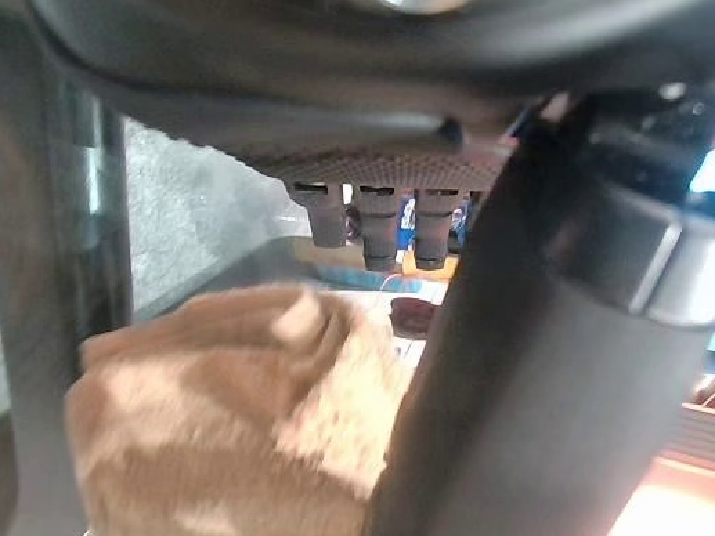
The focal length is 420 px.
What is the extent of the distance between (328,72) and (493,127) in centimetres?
2.4

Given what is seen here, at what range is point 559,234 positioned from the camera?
56mm

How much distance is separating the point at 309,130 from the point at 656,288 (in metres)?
0.054

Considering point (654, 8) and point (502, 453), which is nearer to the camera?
point (654, 8)

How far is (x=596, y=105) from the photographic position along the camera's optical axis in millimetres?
52

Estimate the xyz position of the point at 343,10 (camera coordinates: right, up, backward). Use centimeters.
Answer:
(-0.1, 2.9, -4.9)

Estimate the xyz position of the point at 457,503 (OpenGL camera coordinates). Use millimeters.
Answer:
(18, -44, -73)

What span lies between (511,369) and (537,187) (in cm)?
2.9

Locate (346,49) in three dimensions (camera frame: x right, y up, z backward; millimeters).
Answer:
(-1, 26, -53)

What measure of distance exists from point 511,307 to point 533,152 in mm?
23

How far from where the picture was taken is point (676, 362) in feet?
0.180

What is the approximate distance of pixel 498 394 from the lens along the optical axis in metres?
0.066

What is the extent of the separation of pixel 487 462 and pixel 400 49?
6.4cm

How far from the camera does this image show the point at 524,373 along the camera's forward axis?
63 mm

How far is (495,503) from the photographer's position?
69 millimetres

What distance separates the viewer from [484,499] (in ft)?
0.230

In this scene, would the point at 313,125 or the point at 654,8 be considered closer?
the point at 654,8

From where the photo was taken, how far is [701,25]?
0.137 ft

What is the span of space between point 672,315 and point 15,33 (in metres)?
0.294

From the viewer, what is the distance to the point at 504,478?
0.067m
